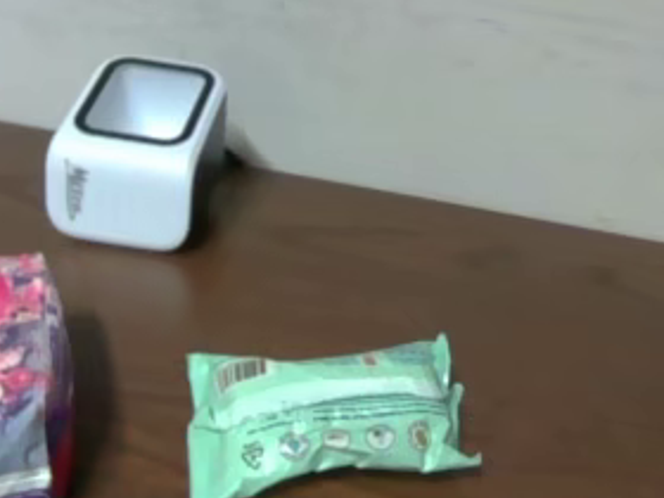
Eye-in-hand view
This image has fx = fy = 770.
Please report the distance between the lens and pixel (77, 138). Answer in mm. About 482 mm
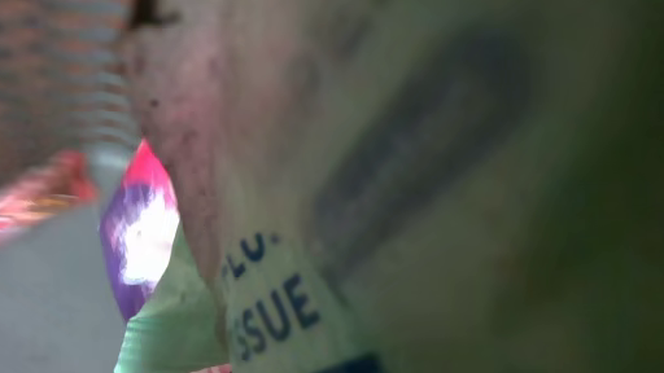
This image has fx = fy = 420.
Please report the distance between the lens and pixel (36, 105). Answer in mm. About 321 mm
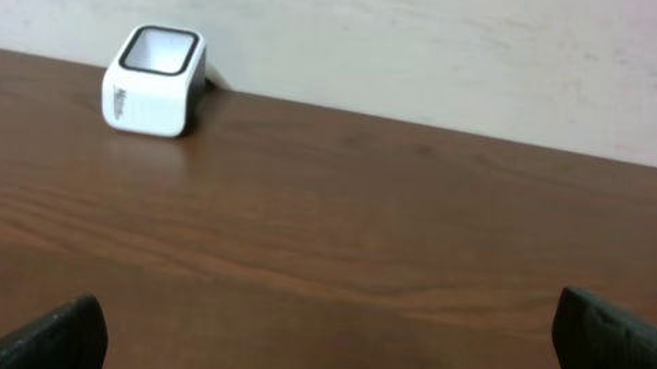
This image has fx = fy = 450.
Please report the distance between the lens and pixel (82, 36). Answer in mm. About 588 mm
